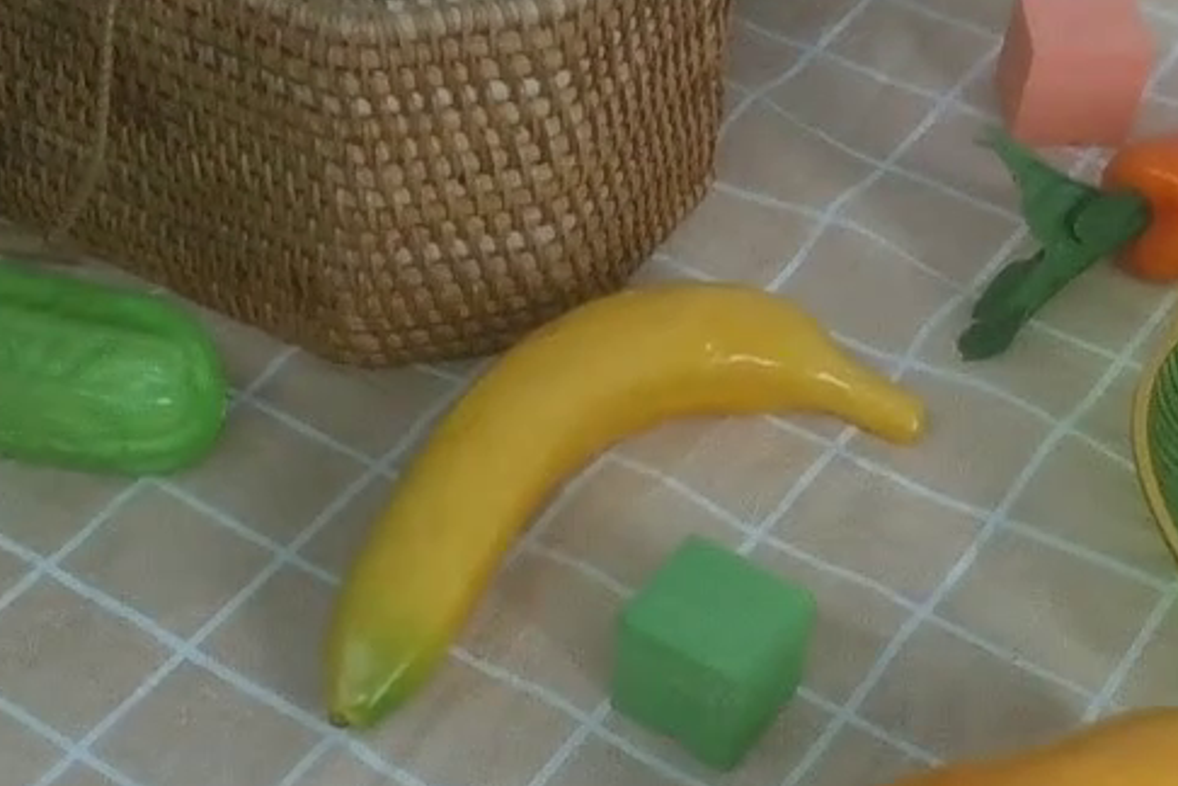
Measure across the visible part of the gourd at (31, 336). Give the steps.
Physical span ≈ 5.0 cm
Edges: (5, 456), (46, 269)
Span in the image = √((46 - 5)² + (456 - 269)²) = 191 px
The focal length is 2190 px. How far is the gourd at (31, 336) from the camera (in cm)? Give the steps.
Distance = focal length · physical span / span in the image = 2190 · 5.0 / 191 = 57.3 cm
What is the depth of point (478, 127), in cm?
54.3
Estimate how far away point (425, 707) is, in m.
0.534
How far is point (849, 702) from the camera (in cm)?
53.3
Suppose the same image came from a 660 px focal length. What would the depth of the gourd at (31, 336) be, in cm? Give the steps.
Distance = focal length · physical span / span in the image = 660 · 5.0 / 191 = 17.3 cm
